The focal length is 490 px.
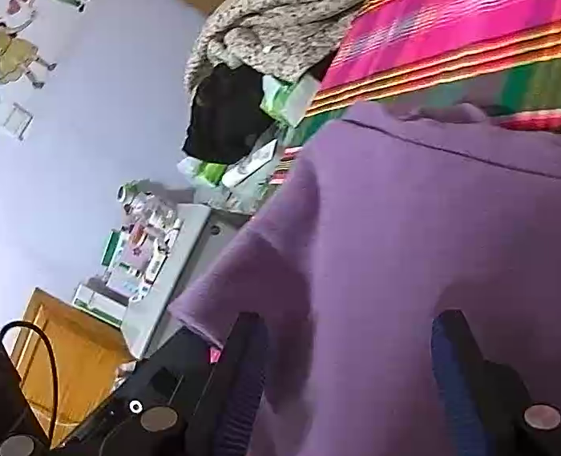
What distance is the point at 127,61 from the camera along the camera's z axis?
153.3 centimetres

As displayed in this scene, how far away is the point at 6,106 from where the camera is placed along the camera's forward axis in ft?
4.54

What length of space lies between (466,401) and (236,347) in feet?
0.17

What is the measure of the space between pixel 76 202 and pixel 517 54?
1.48 meters

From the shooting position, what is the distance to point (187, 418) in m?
0.09

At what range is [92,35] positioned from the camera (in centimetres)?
147.9

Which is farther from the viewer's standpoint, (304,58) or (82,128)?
(82,128)

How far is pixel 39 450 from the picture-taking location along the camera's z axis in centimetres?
7.6

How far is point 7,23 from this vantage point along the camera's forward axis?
1357 mm

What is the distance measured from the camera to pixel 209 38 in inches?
40.05

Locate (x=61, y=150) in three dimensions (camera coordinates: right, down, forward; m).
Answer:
(-0.714, -0.236, 1.466)

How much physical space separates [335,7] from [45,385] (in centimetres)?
126.0

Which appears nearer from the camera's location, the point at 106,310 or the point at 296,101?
the point at 296,101

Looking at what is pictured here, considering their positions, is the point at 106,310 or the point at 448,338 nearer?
the point at 448,338

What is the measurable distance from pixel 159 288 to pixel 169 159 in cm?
57.5

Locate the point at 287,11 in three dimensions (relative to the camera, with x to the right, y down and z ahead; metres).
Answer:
(0.005, -0.432, 0.922)

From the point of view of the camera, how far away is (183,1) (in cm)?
157.8
